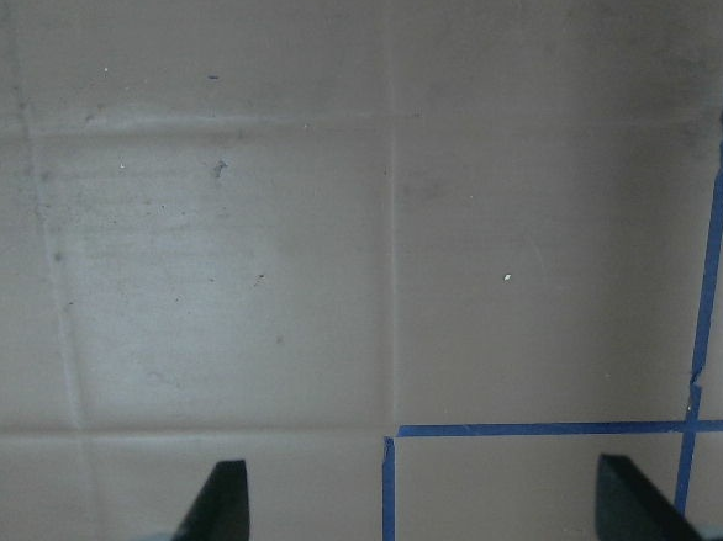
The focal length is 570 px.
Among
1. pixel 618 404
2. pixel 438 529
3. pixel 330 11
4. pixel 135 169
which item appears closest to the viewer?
pixel 330 11

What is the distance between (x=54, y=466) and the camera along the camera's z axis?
0.46 m

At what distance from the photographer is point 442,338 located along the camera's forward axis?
1.397 feet

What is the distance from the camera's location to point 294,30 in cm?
37.8

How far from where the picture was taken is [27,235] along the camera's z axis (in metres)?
0.41

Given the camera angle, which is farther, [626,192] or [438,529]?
[438,529]

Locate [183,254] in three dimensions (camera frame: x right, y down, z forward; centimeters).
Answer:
(-12.8, -1.2, 41.6)

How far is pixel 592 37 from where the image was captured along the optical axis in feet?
1.22

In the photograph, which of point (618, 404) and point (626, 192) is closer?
point (626, 192)

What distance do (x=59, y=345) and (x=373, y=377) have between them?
0.24 m

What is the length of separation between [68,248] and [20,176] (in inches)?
2.29

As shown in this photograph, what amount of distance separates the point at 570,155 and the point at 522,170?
0.03 meters

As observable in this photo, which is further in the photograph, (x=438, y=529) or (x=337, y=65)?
(x=438, y=529)

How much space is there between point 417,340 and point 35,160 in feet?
0.98

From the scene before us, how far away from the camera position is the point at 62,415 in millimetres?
447

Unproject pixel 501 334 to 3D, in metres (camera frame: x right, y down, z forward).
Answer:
(0.104, 0.048, 0.424)

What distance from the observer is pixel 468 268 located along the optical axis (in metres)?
0.41

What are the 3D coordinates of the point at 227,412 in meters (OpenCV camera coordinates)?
(-0.103, 0.109, 0.445)

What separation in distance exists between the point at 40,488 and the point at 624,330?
47.3 centimetres

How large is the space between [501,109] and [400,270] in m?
0.13

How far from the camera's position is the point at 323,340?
0.43 meters

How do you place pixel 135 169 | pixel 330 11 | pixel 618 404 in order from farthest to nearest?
pixel 618 404, pixel 135 169, pixel 330 11

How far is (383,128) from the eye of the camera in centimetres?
39.1
